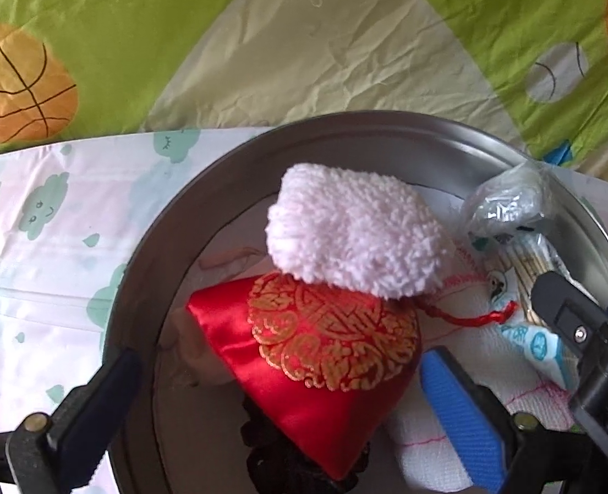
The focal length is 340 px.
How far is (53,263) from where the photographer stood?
0.187 metres

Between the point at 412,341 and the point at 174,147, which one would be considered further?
the point at 174,147

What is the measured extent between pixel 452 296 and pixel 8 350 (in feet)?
0.896

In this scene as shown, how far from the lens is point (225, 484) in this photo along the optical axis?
117 mm

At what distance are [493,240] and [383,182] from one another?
98mm

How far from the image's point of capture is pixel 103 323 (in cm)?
16.9

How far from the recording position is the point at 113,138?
0.248m

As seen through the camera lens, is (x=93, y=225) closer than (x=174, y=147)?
Yes

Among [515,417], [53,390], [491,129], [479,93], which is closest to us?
[515,417]

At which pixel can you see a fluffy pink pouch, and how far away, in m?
(356, 231), 0.106 m

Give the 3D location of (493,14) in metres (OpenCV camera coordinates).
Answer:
(0.142, -0.169, 0.172)

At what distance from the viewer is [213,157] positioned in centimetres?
24.3

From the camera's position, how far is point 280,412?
0.305 feet

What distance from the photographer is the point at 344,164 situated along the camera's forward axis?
202 millimetres

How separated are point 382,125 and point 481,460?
17.0 cm

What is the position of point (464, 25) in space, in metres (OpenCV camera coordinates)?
(0.120, -0.161, 0.186)

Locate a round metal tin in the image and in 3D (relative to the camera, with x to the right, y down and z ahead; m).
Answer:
[136, 275], at (-0.065, 0.011, 0.119)

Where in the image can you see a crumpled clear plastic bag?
(504, 203)

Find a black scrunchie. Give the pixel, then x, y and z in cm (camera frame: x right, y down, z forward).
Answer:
[284, 473], at (-0.6, 9.0, 11.2)

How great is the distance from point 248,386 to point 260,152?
11.0cm

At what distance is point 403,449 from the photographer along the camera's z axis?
0.405ft
